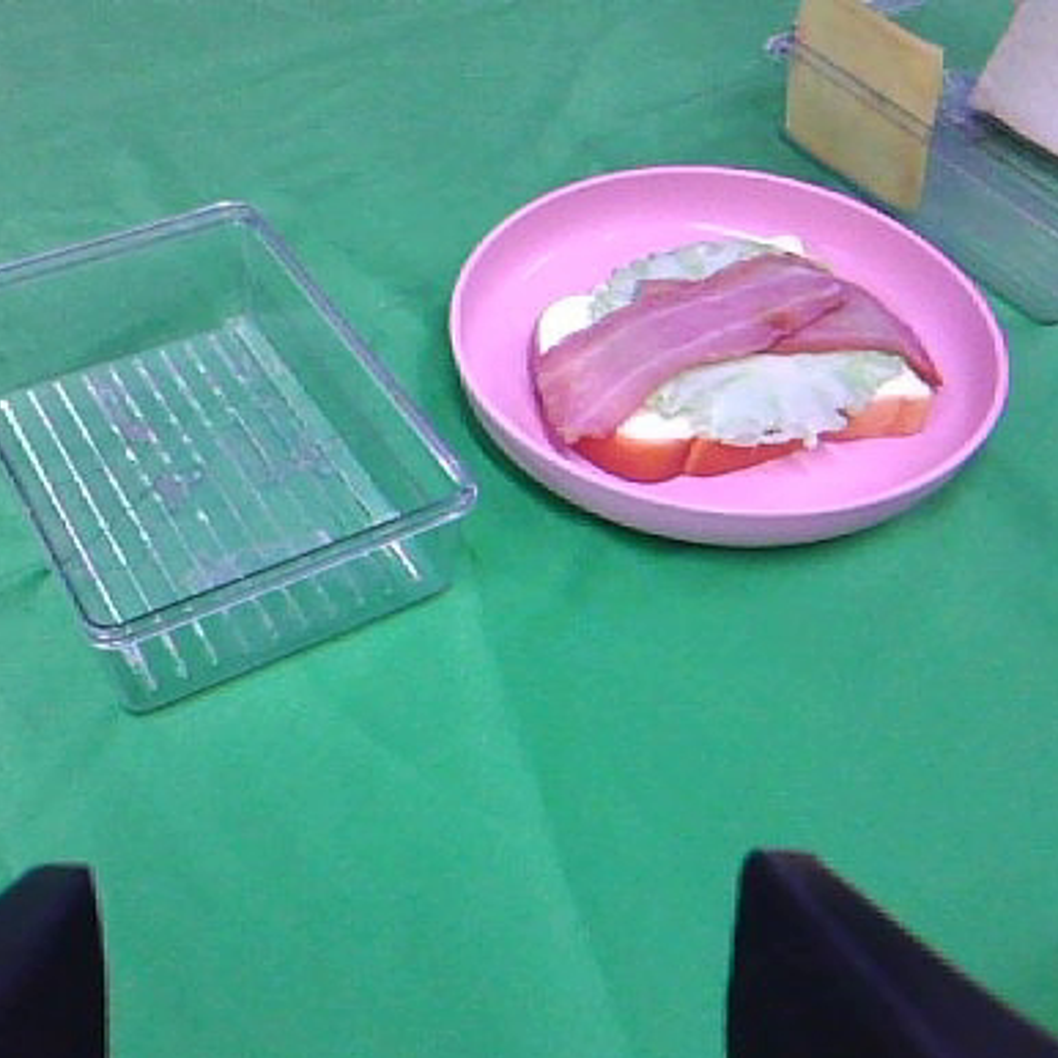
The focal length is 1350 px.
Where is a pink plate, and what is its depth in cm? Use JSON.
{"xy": [560, 245], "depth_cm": 58.0}
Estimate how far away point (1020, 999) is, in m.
0.381
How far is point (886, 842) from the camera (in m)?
0.412
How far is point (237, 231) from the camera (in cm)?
54.2
